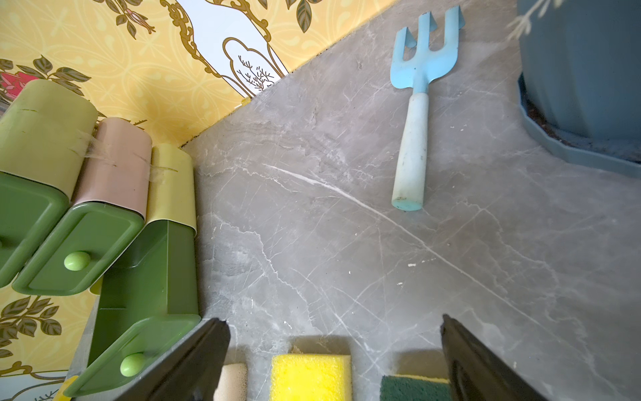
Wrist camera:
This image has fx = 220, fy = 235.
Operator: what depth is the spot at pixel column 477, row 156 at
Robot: 7.5 inches
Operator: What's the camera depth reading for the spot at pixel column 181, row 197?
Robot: 15.1 inches
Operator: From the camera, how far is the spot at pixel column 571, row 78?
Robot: 4.6 inches
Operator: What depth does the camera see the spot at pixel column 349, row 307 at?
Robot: 8.1 inches
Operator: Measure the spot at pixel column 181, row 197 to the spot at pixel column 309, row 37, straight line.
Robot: 13.6 inches
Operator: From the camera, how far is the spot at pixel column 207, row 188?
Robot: 16.9 inches
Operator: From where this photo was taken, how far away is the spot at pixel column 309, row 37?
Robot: 15.8 inches
